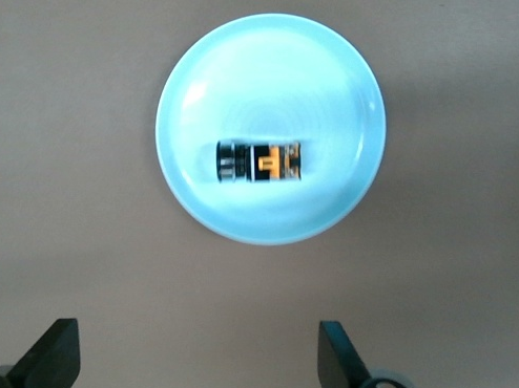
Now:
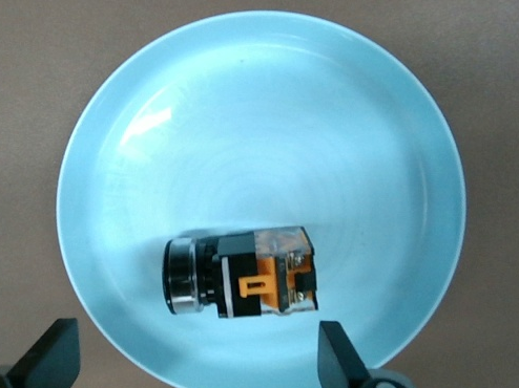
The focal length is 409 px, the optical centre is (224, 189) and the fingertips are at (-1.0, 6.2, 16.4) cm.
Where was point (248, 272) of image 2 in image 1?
[264, 154]
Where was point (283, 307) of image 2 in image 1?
[281, 176]
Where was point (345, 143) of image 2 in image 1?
[320, 90]
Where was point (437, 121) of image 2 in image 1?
[371, 79]
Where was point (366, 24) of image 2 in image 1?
[336, 24]
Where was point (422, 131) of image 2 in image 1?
[363, 84]
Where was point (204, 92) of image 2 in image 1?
[241, 59]
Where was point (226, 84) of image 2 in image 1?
[253, 54]
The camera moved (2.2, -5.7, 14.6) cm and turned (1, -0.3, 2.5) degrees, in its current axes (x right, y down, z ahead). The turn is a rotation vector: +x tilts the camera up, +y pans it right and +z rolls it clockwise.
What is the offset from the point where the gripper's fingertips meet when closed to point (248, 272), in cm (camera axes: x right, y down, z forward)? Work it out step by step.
In image 1: (264, 154)
Lens distortion: small
Without the rotation = (264, 154) rotated by (-1, 0.3, -2.5) degrees = (265, 159)
Disparity in y = 159 − 272 = -113 px
Pixels from centre = 159 − 189 = -30 px
Depth = (focal length × move down − pixels from centre × move ahead) / disparity = (409 × (-5.7) − (-30) × 14.6) / (-113) = (-2331.3 − (-438)) / (-113) = -1893.3 / (-113) = 16.8 cm
Right of the camera = (x − centre x) × depth / focal length = (248 − 224) × 16.8 / 409 = 1.0 cm
Down from the camera = (y − centre y) × depth / focal length = (272 − 189) × 16.8 / 409 = 3.4 cm
From the fingertips = (right, down, depth) − fingertips = (1.0, 3.4, 16.8) − (-1.0, 6.2, 16.4) = (2.0, -2.8, 0.4) cm
Would closing now pinch that exact spot? no
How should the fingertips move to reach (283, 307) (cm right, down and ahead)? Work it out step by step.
In image 1: (281, 176)
Lens distortion: small
Without the rotation = (281, 176) rotated by (-1, 0.3, -2.5) degrees = (283, 181)
Disparity in y = 181 − 307 = -126 px
Pixels from centre = 181 − 189 = -8 px
Depth = (focal length × move down − pixels from centre × move ahead) / disparity = (409 × (-5.7) − (-8) × 14.6) / (-126) = (-2331.3 − (-116.8)) / (-126) = -2214.5 / (-126) = 17.6 cm
Right of the camera = (x − centre x) × depth / focal length = (283 − 224) × 17.6 / 409 = 2.5 cm
Down from the camera = (y − centre y) × depth / focal length = (307 − 189) × 17.6 / 409 = 5.1 cm
From the fingertips = (right, down, depth) − fingertips = (2.5, 5.1, 17.6) − (-1.0, 6.2, 16.4) = (3.5, -1.1, 1.2) cm
Would closing now pinch that exact spot? maybe
